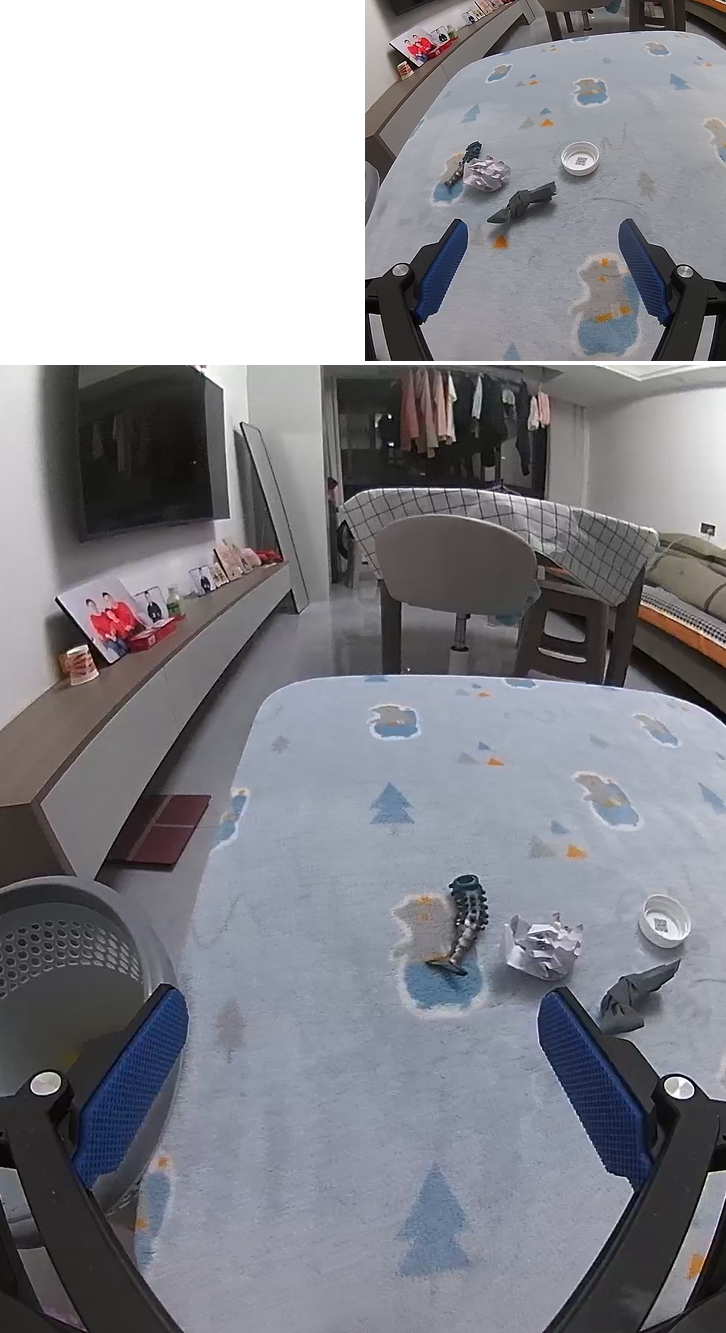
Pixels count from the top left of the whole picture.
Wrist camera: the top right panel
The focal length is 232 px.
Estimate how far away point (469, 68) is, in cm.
57.0
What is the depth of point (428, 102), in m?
0.909
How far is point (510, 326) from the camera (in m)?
0.153
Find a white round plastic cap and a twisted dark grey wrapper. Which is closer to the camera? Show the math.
White round plastic cap: at (579, 158), depth ≈ 25.3 cm
Twisted dark grey wrapper: at (523, 202), depth ≈ 21.5 cm
Depths: 21.5 < 25.3
Closer to the camera: twisted dark grey wrapper
